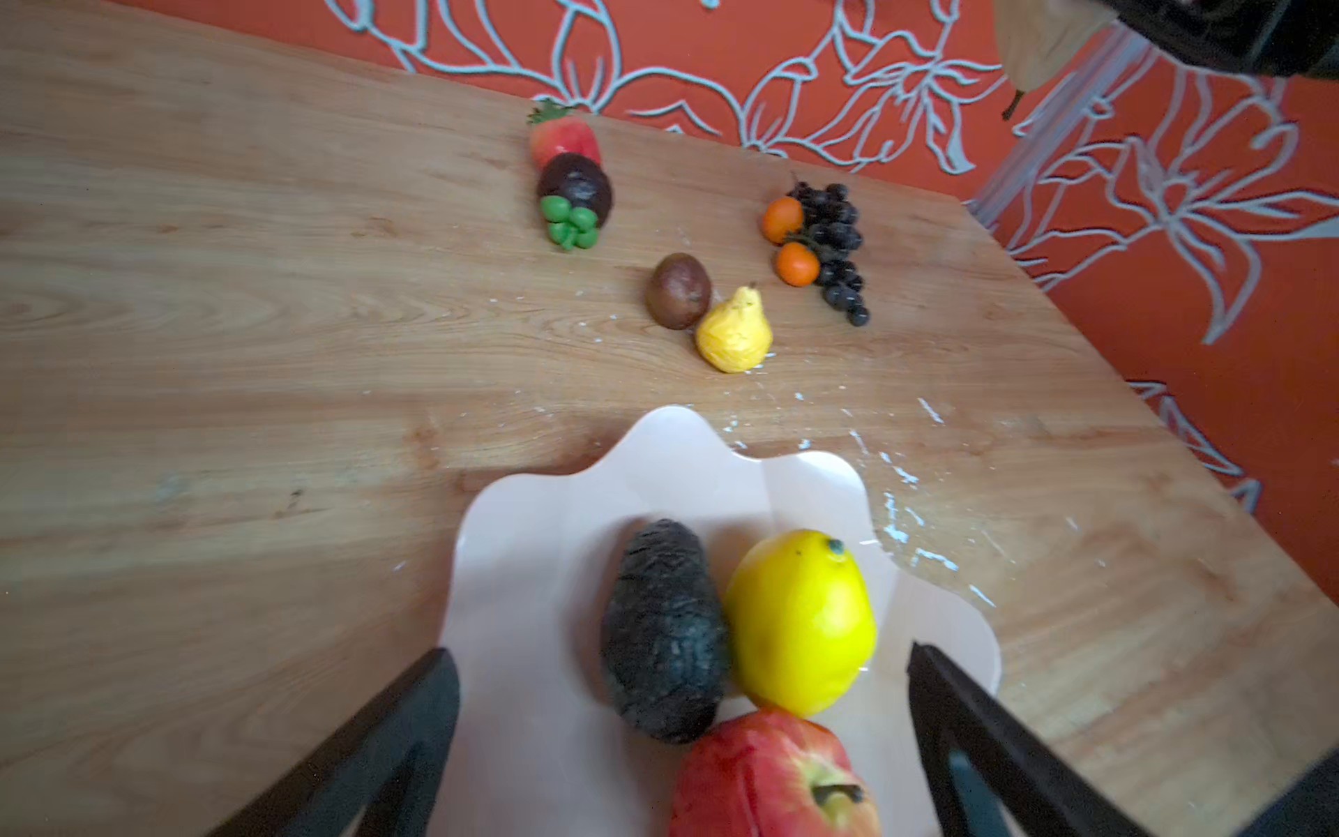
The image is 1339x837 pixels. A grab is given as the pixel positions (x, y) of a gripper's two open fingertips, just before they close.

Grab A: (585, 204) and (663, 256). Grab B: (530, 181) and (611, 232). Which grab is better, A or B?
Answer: B

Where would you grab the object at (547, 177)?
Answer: [[522, 193], [621, 219]]

